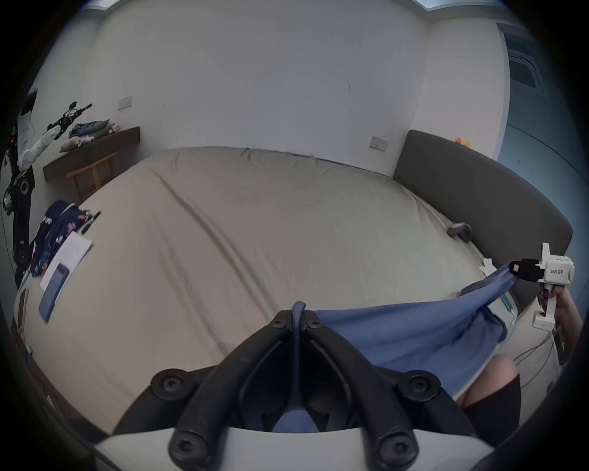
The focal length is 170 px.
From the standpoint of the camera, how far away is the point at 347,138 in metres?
1.20

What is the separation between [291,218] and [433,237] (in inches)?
24.44

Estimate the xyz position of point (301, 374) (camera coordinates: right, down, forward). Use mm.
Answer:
(4, 81, 81)

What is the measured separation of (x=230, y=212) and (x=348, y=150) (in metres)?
1.18

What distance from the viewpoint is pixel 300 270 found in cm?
35.2

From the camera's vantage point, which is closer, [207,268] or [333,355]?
[333,355]

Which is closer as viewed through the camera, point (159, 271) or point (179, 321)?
point (179, 321)

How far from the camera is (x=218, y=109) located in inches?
37.28

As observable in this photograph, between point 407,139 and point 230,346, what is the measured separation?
5.703 feet

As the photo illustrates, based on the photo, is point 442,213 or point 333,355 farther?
point 442,213

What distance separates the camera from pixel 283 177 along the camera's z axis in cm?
77.5

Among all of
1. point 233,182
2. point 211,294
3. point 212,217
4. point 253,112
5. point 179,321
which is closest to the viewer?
point 179,321

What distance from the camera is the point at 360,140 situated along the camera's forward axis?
3.989 feet

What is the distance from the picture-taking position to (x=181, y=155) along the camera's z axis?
89.5 cm

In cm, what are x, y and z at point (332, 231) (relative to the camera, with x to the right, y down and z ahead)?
(10.9, -1.4, 48.9)

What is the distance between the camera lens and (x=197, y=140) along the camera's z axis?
105.8cm

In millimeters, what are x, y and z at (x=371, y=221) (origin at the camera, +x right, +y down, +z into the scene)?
(276, -52, 586)

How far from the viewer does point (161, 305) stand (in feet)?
0.73

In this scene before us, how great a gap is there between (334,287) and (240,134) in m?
1.23

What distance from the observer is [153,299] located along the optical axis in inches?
8.86

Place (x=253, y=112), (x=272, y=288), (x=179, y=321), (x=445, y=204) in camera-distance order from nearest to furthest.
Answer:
(x=179, y=321), (x=272, y=288), (x=445, y=204), (x=253, y=112)

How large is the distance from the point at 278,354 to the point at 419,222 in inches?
34.17

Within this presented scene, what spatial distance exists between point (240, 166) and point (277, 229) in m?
0.55
